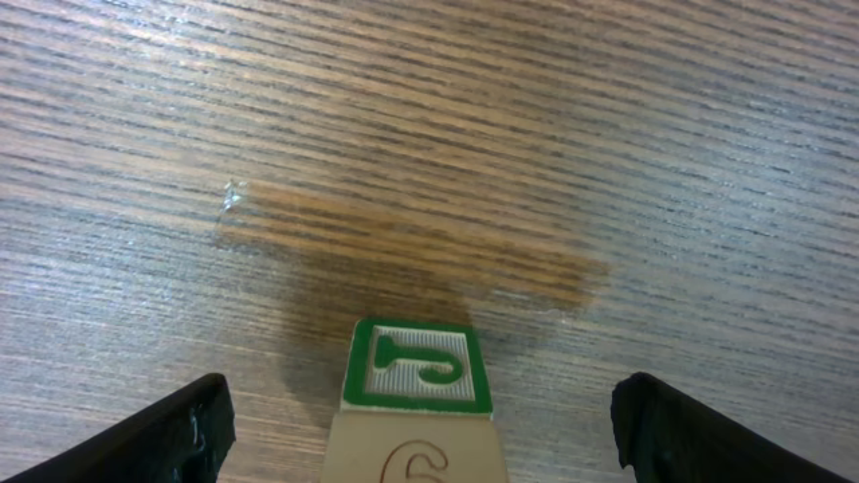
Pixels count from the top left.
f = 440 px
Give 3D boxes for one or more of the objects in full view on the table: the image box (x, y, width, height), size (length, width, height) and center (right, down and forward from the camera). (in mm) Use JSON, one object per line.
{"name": "wooden alphabet block", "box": [341, 318, 152, 99], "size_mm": [30, 6, 26], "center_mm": [-2, 27, 98]}

